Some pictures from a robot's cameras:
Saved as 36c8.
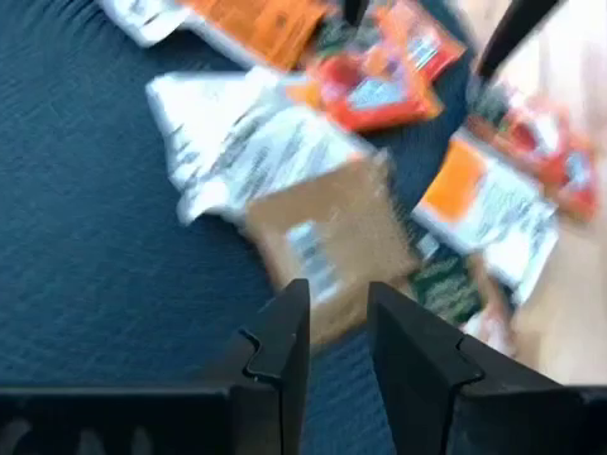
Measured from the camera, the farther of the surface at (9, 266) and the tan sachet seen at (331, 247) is the tan sachet seen at (331, 247).
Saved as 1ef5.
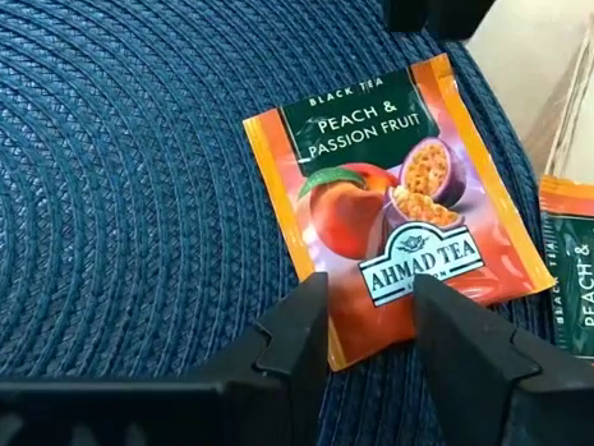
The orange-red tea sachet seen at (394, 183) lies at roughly 0.113 m from the camera.
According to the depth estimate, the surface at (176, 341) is 0.104 m from the camera.
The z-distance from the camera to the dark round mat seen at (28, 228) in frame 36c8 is 0.148 m.
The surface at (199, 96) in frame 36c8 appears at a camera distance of 0.182 m.
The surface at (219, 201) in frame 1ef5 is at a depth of 0.116 m.
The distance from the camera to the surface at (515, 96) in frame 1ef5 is 0.132 m.
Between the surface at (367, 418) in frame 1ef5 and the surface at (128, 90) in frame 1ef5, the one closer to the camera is the surface at (367, 418) in frame 1ef5.
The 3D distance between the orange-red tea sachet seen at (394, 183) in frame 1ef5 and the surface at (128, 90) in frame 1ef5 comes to 0.081 m.
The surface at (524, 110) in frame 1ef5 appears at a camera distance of 0.131 m.
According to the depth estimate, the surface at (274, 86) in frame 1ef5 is 0.128 m from the camera.
